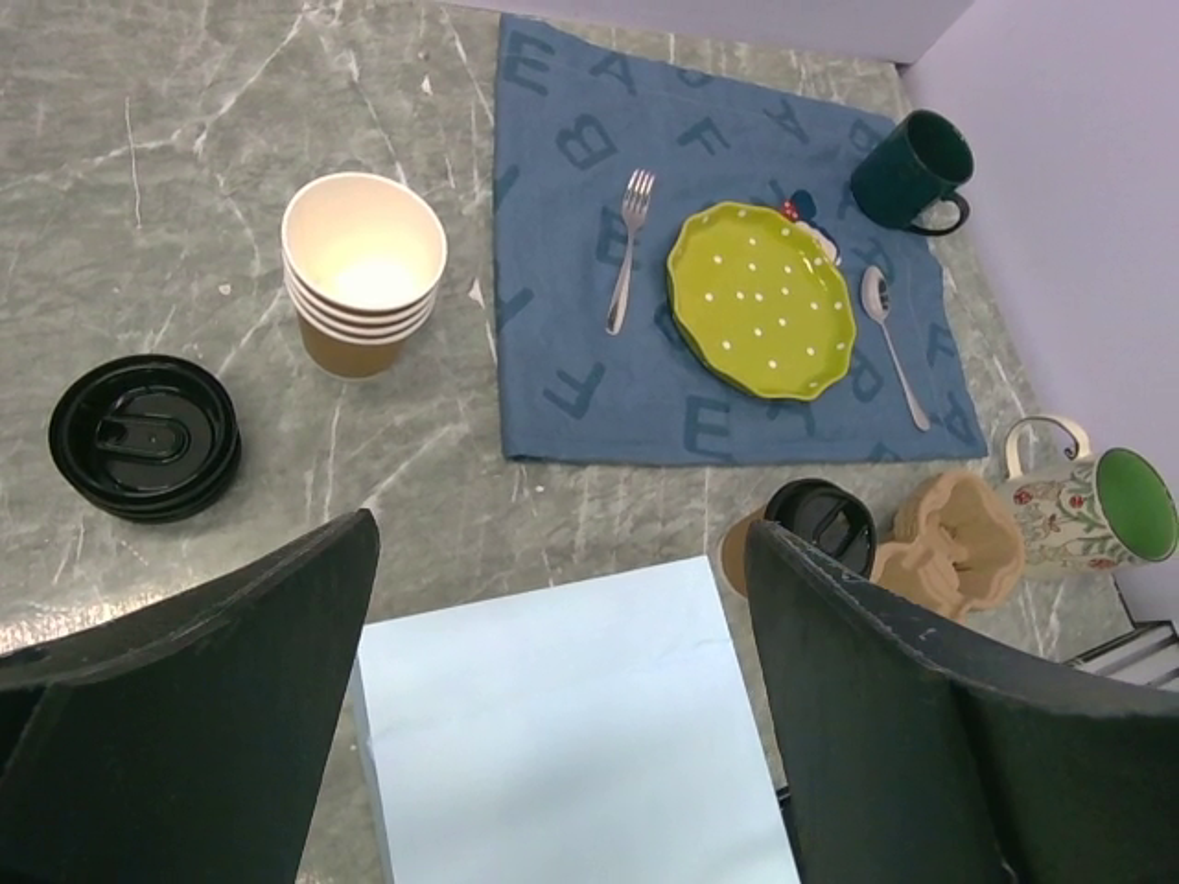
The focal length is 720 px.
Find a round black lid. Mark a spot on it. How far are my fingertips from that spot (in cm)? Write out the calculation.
Where the fingertips would meet: at (558, 532), depth ≈ 14.9 cm
Round black lid: at (144, 441), depth ≈ 40.2 cm
Ahead = object depth − fingertip depth = 40.2 − 14.9 = 25.3 cm
Right of the fingertips ≈ -24.3 cm
Down from the fingertips ≈ -2.1 cm
Distance = √(ahead² + right² + down²) = √(25.3² + (-24.3)² + (-2.1)²) = 35.1 cm
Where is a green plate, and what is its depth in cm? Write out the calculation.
Pixel: (759, 295)
Opposite edges: (696, 215), (823, 389)
Size in the image = √((823 − 696)² + (389 − 215)²) = 215 px
True size ≈ 19.4 cm
Depth = focal length × true size ÷ size in the image = 720 × 19.4 ÷ 215 = 65.0 cm
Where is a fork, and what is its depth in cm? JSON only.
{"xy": [636, 201], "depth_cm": 64.3}
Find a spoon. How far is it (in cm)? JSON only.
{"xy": [874, 290], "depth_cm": 71.5}
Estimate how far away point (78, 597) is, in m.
0.407
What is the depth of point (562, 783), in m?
0.361
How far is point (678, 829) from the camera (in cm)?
37.6
